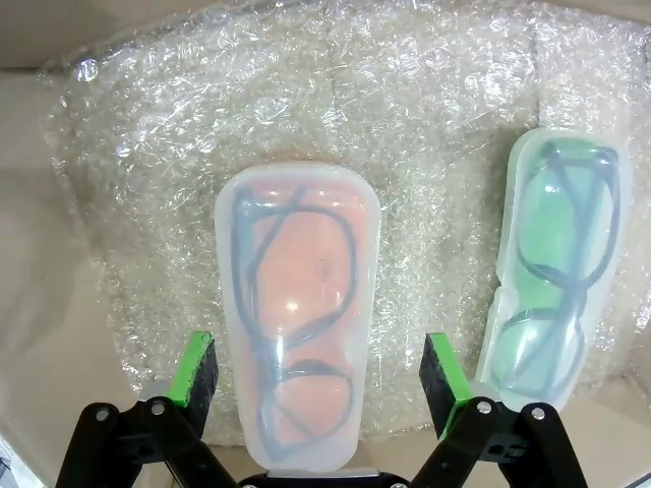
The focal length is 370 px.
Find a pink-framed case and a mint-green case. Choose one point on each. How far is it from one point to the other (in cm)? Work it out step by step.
Pink-framed case: at (297, 336), depth ~ 16.5 cm
Mint-green case: at (554, 275), depth ~ 14.6 cm
Gap in the image plane ~ 12.1 cm
Depth gap = 16.5 - 14.6 = 1.9 cm
Straight-line distance = sqrt(gap in the image plane**2 + depth gap**2) = sqrt(12.1**2 + 1.9**2) = 12.2 cm
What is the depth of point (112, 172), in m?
0.146
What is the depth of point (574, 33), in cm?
11.8
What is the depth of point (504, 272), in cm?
15.1
